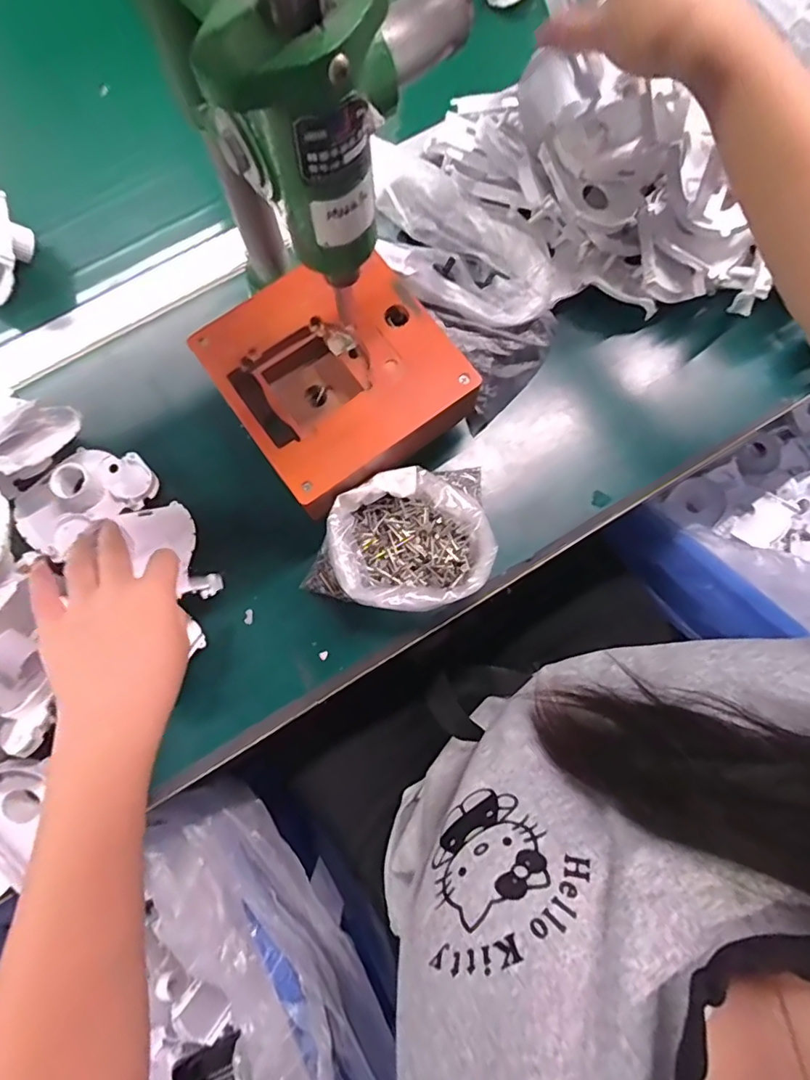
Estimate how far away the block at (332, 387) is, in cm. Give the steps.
Edge pixels: (277, 280), (404, 463)
True size ≈ 16.1 cm
Apparent size = √((404 − 277)² + (463 − 280)²) = 223 px
Focal length ≈ 520 px
Distance = focal length × true size ÷ apparent size = 520 × 16.1 ÷ 223 = 37.5 cm
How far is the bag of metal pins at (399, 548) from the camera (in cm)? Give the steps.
Edge pixels: (320, 546), (497, 546)
True size ≈ 13.0 cm
Apparent size = 497 − 320 = 177 px
Distance = focal length × true size ÷ apparent size = 520 × 13.0 ÷ 177 = 38.2 cm
